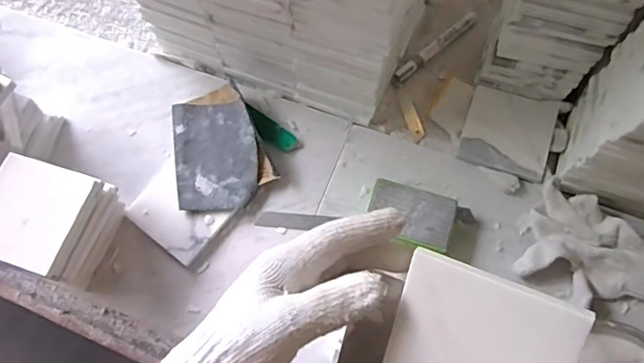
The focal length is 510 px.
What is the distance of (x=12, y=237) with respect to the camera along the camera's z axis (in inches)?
19.76

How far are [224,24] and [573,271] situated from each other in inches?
18.80

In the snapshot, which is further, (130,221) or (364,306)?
(130,221)

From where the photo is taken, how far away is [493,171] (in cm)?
59.7

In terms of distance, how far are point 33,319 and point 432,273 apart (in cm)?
139.7

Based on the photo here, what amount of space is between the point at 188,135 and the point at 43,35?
279mm

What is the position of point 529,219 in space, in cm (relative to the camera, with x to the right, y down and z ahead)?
(23.7, 4.4, 57.7)

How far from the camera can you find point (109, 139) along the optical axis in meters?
0.65

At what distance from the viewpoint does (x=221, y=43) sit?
2.040 ft

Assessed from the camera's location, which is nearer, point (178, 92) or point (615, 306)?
point (615, 306)

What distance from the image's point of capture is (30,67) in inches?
27.13

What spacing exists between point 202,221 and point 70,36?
13.28 inches

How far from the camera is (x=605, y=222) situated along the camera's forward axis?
0.55m

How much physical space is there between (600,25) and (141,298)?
0.56 meters

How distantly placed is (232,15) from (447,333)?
408mm

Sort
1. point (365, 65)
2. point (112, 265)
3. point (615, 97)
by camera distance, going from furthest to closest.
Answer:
1. point (112, 265)
2. point (365, 65)
3. point (615, 97)

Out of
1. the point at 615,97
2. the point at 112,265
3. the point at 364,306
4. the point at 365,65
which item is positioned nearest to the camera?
the point at 364,306

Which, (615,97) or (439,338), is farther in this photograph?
(615,97)

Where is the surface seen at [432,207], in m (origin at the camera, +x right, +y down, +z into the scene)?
(0.122, 0.029, 0.557)

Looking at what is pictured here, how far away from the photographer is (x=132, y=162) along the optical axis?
635 millimetres

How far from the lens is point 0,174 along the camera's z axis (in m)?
0.53

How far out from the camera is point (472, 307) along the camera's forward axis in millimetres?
291

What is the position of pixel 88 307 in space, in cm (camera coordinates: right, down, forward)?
(-26.4, 14.2, 58.8)
